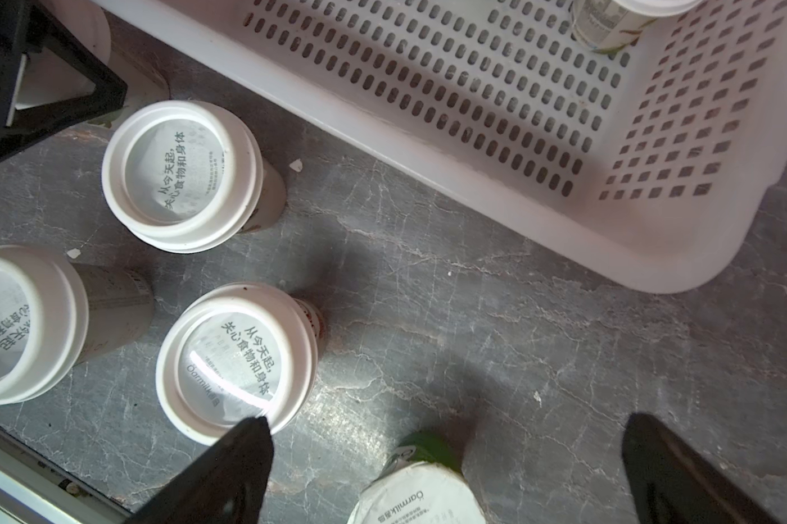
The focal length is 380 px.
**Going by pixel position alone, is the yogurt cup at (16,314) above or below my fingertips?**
Above

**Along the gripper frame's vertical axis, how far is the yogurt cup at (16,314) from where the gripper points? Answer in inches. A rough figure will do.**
Down 1 in

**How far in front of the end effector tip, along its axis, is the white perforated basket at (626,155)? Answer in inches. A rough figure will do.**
7 in

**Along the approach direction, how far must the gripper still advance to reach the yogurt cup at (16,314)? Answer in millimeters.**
79 mm

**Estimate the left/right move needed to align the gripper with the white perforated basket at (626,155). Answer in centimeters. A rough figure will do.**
Right 11 cm

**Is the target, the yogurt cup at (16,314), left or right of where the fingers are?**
Left

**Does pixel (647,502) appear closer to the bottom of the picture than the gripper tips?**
Yes

